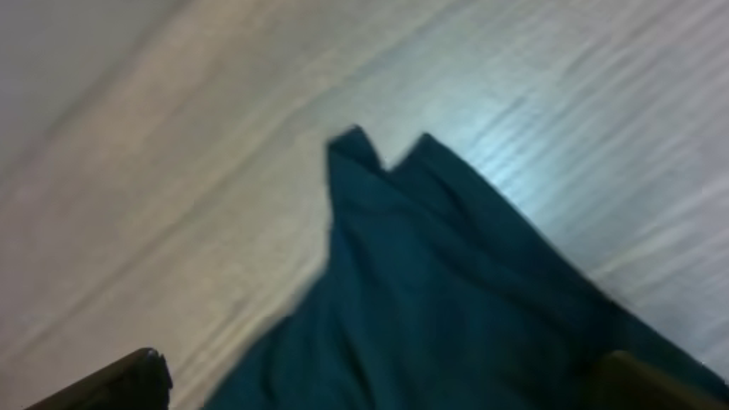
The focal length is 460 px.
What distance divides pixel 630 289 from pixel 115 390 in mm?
295

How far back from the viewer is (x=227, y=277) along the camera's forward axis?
38.4 centimetres

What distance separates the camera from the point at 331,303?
0.336 metres

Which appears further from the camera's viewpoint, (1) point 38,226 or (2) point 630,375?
(1) point 38,226

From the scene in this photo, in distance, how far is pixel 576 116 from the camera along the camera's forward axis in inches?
11.90

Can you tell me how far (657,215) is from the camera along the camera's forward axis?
282 mm

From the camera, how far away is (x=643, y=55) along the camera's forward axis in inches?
11.46

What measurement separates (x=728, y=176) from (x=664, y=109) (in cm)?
5.5

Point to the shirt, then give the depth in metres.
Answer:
(443, 324), 0.312 metres

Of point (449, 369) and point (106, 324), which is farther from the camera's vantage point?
point (106, 324)

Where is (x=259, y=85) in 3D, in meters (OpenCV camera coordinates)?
(-0.087, -0.100, 0.387)

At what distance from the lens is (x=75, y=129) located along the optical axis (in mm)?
454

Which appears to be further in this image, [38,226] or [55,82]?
[38,226]

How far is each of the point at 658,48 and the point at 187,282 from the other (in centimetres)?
39.5

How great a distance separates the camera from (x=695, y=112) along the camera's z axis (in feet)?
0.914

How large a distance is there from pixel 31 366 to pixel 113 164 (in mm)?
213

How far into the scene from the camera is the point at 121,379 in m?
0.081

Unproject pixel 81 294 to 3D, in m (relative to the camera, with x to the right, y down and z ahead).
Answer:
(-0.264, 0.084, 0.436)
